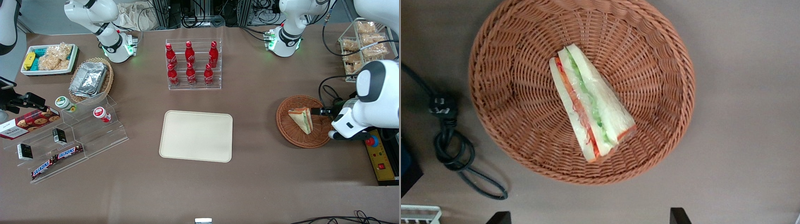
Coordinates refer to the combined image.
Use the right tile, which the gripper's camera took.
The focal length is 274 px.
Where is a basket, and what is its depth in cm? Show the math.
Location: (507, 41)
Edges: (469, 81), (694, 81)
Apparent size = 694 − 469 = 225 px
Real size ≈ 28.5 cm
Distance from the camera = focal length × real size ÷ apparent size = 274 × 28.5 ÷ 225 = 34.7 cm
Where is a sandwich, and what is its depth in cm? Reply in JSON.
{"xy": [590, 102], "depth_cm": 32.1}
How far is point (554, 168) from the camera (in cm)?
43.0
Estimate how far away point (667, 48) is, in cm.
33.5
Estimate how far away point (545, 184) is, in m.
0.512
